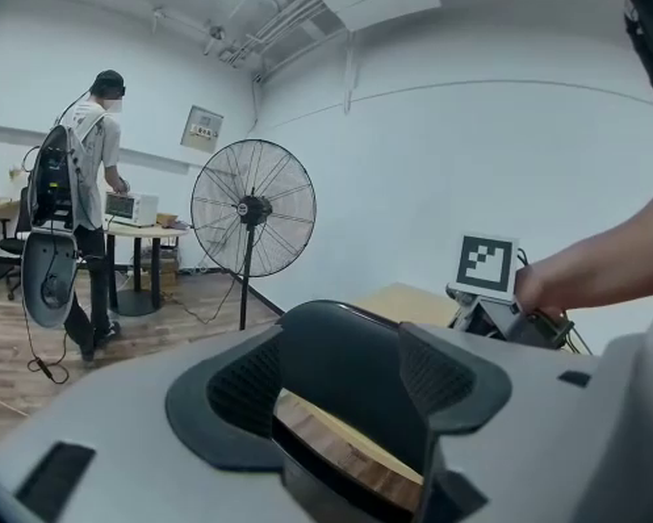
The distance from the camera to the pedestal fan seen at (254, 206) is 1.10 m.
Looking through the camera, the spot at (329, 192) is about 1.63 m away.
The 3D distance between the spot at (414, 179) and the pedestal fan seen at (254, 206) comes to 1.03 m.
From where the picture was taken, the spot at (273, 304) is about 2.18 m away.
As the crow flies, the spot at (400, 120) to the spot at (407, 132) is 0.13 m.
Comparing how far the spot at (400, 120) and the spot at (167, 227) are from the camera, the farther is the spot at (167, 227).
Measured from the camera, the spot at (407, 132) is 1.14 m away.
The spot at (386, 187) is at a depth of 1.28 m.
